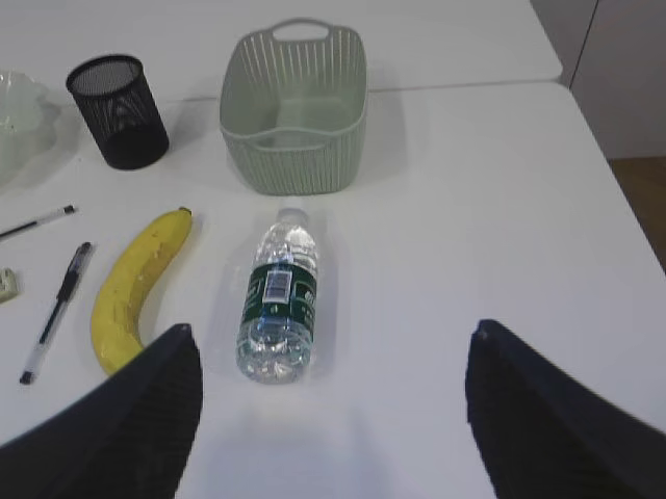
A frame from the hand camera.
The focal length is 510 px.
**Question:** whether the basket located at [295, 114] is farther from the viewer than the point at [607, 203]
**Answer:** Yep

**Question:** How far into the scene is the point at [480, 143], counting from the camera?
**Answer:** 60.1 cm

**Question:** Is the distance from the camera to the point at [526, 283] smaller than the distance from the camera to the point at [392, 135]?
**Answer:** Yep

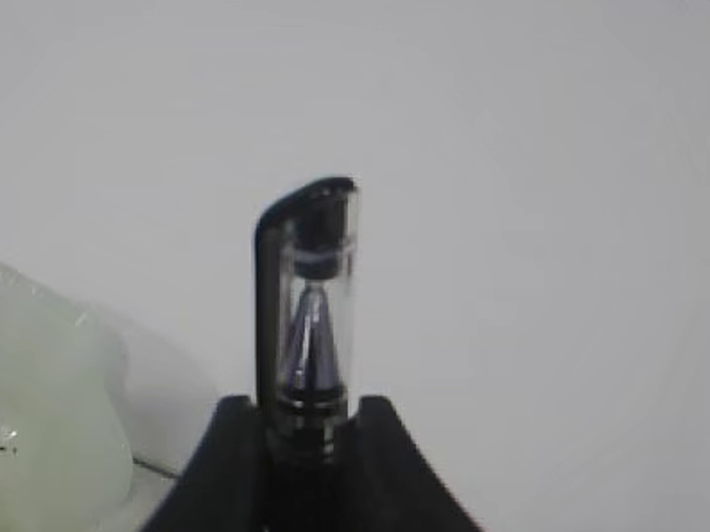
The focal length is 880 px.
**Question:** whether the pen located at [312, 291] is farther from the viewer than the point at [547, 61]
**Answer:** Nope

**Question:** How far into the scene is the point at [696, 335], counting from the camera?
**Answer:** 45.3 cm

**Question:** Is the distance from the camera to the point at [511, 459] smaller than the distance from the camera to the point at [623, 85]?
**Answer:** Yep

